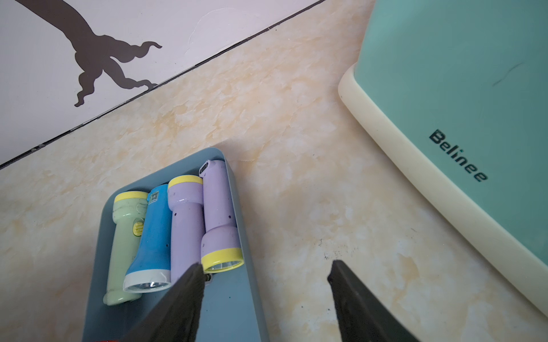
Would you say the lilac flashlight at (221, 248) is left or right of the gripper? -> left
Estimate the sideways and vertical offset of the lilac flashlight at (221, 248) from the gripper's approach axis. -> 4.7 centimetres to the left, then 6.6 centimetres down
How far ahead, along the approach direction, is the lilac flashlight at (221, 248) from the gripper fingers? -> about 7.3 centimetres
